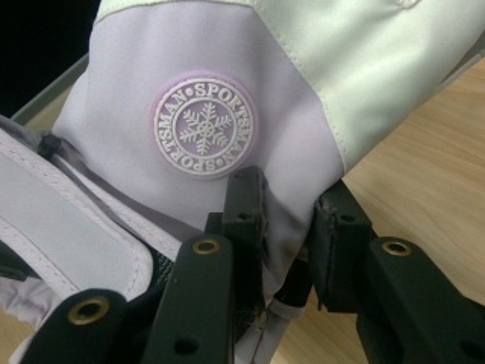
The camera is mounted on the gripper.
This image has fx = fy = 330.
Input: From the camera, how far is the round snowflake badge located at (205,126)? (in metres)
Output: 0.084m
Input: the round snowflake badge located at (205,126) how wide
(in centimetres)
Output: 2.5cm
